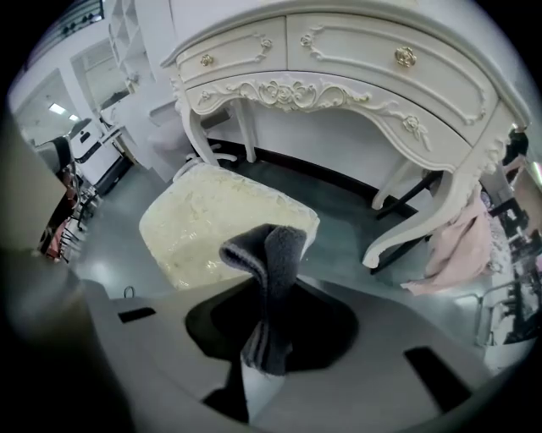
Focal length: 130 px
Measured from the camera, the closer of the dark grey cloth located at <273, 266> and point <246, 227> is the dark grey cloth located at <273, 266>.
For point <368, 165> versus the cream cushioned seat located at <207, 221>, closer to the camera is the cream cushioned seat located at <207, 221>.
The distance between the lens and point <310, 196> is 76.5 cm.
